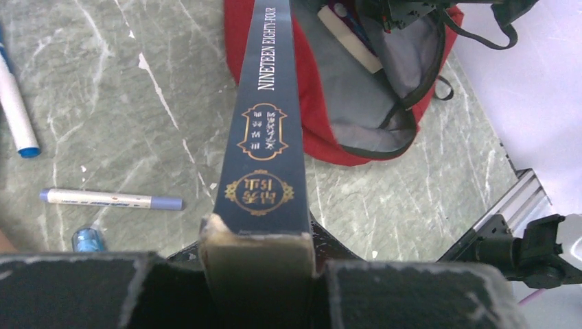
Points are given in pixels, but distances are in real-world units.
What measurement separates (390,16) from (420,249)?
0.339 meters

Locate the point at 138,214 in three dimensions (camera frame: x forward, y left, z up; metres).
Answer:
(0.303, 0.156, -0.049)

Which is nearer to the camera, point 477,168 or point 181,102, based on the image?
point 181,102

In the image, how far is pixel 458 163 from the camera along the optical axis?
1.802ft

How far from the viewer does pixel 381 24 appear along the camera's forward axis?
14.29 inches

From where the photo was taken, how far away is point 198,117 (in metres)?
0.354

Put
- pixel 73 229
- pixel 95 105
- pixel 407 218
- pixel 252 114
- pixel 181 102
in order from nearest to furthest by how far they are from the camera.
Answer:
pixel 252 114 < pixel 73 229 < pixel 95 105 < pixel 181 102 < pixel 407 218

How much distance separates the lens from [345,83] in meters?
0.461

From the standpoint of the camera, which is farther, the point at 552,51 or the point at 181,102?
the point at 552,51

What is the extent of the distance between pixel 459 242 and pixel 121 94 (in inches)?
21.58

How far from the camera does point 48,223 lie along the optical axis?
269 millimetres

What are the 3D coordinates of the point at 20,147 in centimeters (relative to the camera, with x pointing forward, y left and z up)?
(26.3, 24.2, 1.7)

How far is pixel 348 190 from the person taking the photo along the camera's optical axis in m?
0.425

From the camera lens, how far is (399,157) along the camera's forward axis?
1.593 feet

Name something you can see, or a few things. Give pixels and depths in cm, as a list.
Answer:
- white marker (110,200): 29.0 cm
- dark blue book (269,116): 9.2 cm

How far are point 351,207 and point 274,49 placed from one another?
32.7 cm

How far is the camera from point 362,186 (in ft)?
1.437

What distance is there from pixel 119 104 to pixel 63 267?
13.26 inches
